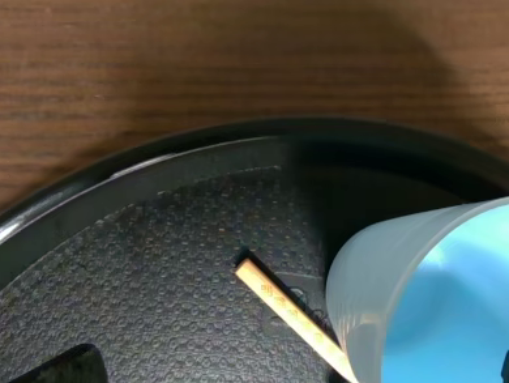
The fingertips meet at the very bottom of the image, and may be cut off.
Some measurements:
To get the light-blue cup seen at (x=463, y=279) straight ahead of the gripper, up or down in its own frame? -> down
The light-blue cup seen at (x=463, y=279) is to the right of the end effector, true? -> yes
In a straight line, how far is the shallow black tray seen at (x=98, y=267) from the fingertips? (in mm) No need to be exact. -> roughly 97 mm
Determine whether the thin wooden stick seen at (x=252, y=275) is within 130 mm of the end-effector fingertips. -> yes
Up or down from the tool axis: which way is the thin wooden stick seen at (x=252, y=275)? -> down
